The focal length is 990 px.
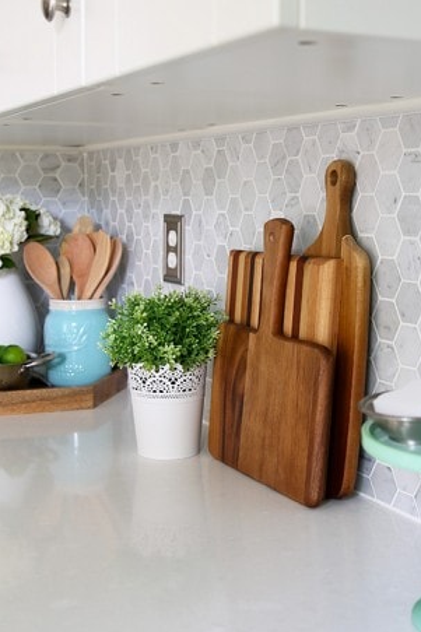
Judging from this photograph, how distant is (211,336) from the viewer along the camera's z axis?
4.78ft

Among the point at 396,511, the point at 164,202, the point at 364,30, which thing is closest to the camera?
the point at 364,30

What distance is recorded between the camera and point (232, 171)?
1.62 m

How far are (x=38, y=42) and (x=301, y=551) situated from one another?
674 millimetres

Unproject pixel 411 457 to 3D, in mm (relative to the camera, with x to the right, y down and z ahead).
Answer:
(178, 126, 871)

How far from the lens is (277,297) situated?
4.38ft

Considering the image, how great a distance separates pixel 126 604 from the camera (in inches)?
39.4

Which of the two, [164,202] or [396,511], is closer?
[396,511]

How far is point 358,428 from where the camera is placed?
49.4 inches

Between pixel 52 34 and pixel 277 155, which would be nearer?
pixel 52 34

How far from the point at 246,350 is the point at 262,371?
0.06 m

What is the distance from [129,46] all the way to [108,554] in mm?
569

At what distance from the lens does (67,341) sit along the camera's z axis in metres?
1.93

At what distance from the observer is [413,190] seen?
1186 mm

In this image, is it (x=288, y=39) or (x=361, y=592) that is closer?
(x=288, y=39)

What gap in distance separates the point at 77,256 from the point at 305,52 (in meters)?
1.29

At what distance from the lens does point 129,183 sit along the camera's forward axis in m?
2.04

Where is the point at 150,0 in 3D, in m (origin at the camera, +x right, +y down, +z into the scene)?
(-0.05, -0.27, 0.85)

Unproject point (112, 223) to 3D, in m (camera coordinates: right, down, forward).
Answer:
(-0.21, -0.20, 2.13)

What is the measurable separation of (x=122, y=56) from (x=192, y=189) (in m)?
0.86

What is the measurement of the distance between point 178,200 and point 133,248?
0.25 metres

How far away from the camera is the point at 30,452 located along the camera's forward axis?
5.14ft

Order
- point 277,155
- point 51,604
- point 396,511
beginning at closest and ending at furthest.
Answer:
point 51,604
point 396,511
point 277,155
